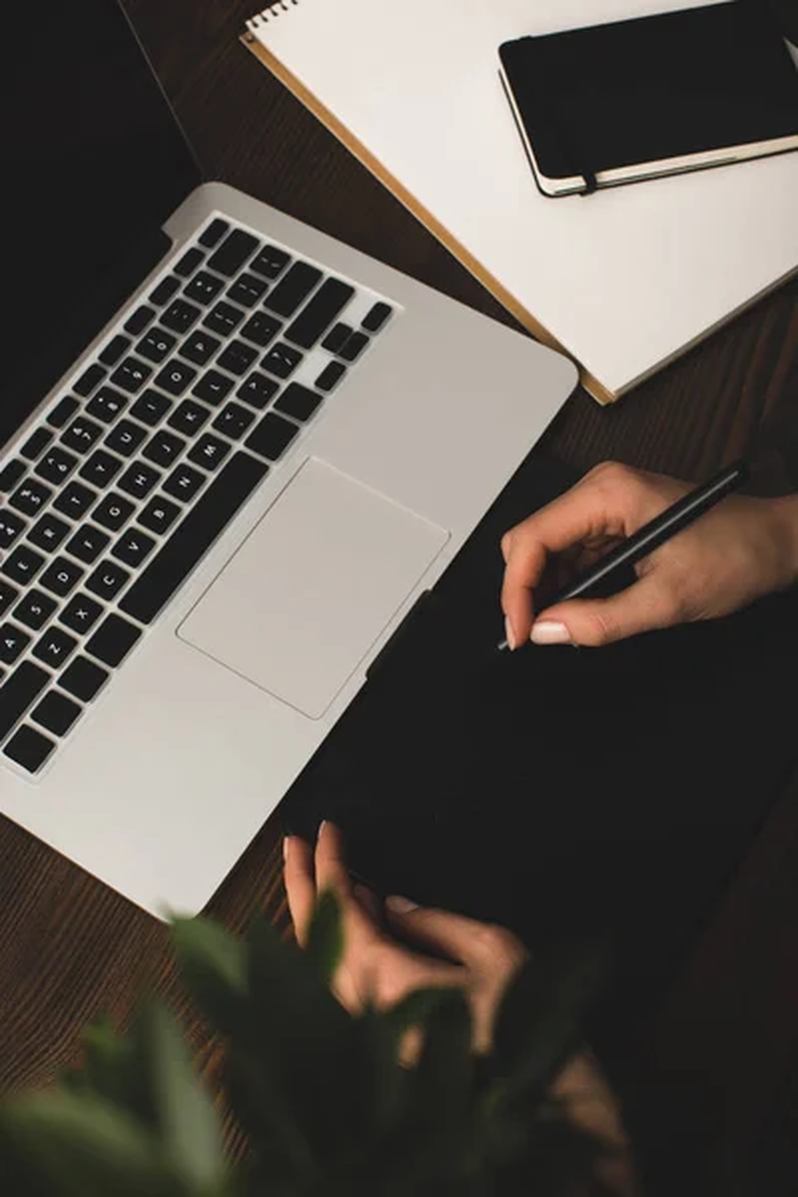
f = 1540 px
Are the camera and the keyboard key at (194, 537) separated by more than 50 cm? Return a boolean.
True
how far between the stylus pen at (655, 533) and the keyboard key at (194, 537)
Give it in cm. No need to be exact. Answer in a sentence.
The straight-line distance between the stylus pen at (655, 533) and the keyboard key at (194, 537) is 21 cm.
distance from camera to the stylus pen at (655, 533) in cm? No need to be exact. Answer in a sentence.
The stylus pen at (655, 533) has a depth from the camera of 64 cm.
